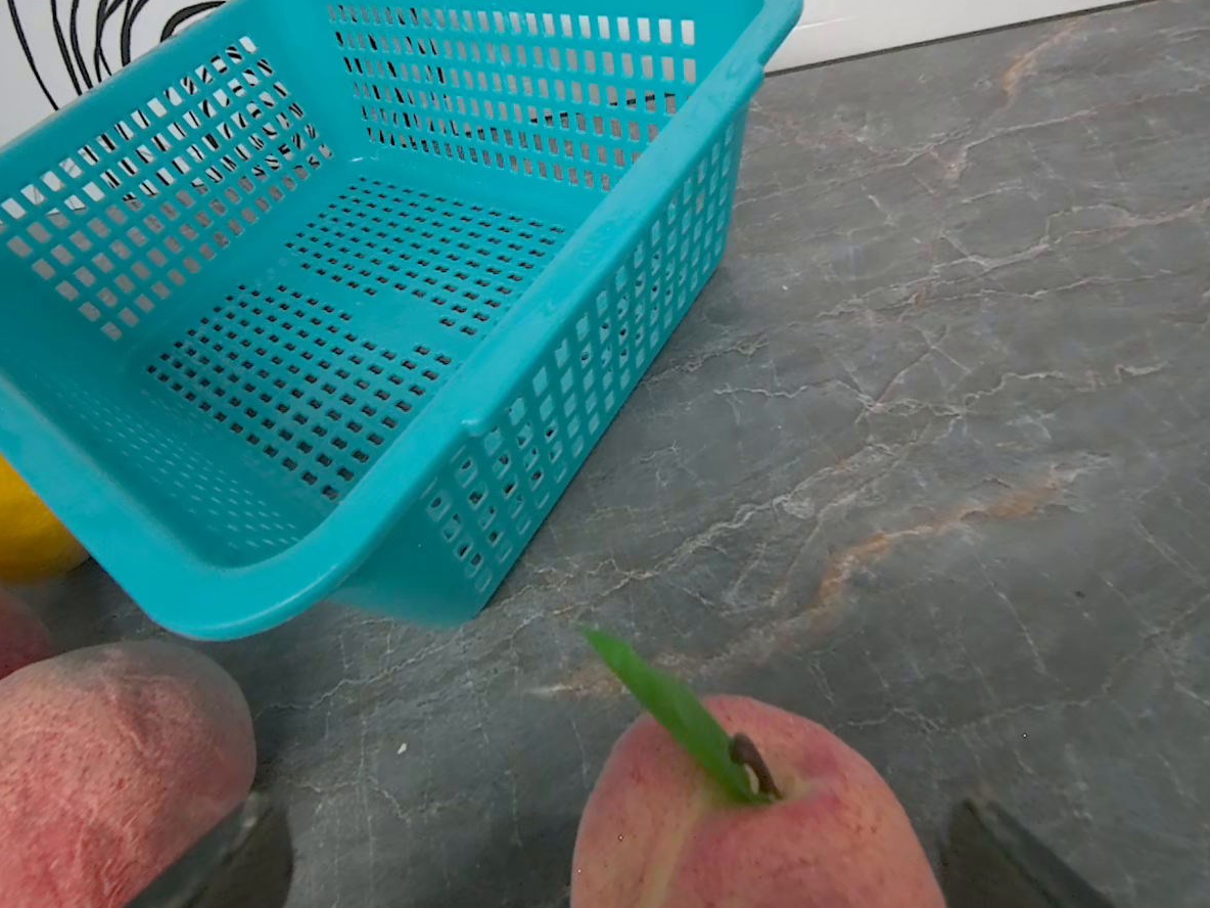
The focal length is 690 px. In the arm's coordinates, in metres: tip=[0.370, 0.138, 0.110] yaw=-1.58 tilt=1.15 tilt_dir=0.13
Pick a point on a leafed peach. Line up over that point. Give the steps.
Leafed peach: at (761, 877)
Going straight down, the gripper lands at: (690, 806)
Gap right in the picture ~ 0.012 m
Gap up in the picture ~ -0.010 m
Picture right, in the arm's axes = (cos(yaw), sin(yaw)) = (cos(-1.58), sin(-1.58)) = (-0.009, -1.000)
Picture up, in the arm's axes = (-sin(yaw), cos(yaw)) = (1.000, -0.009)
Move = gap right * picture right + gap up * picture up = 0.012 * (-0.009, -1.000) + (-0.010) * (1.000, -0.009) = (-0.010, -0.012) m
Goal = tip + move = (0.370, 0.138) + (-0.010, -0.012) = (0.360, 0.126) m
Length of the move = sqrt((-0.010)**2 + (-0.012)**2) = 0.016 m
Already lined up (within 0.02 m)? 0.016 < 0.02, so yes
